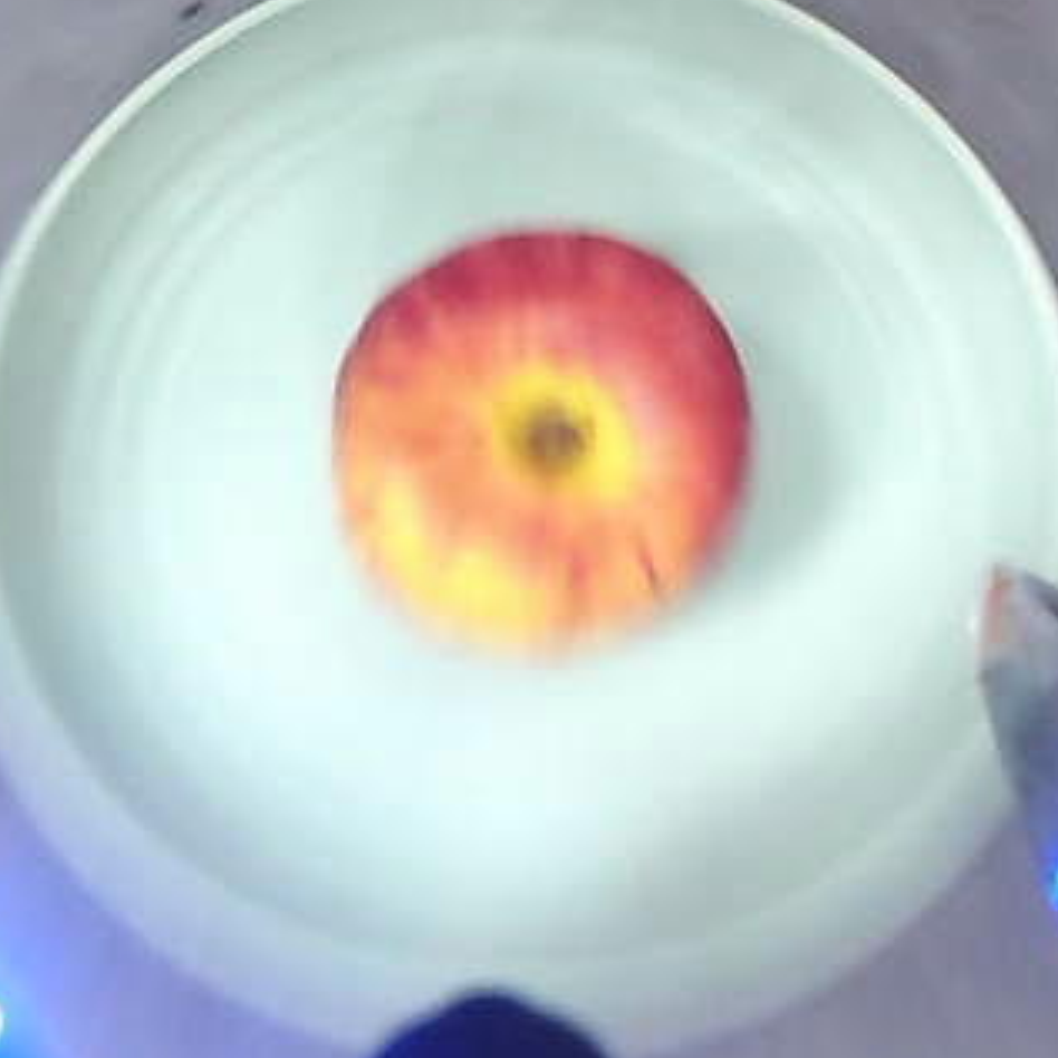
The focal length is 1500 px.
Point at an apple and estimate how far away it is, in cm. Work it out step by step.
Pixel: (540, 396)
Edges: (542, 232), (542, 647)
Apparent span = 647 − 232 = 415 px
True span ≈ 6.4 cm
Depth = focal length × true span / apparent span = 1500 × 6.4 / 415 = 23.1 cm
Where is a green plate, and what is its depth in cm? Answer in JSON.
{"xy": [359, 821], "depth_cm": 26.9}
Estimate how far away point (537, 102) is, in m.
0.311
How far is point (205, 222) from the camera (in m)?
0.308
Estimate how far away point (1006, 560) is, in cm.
26.6
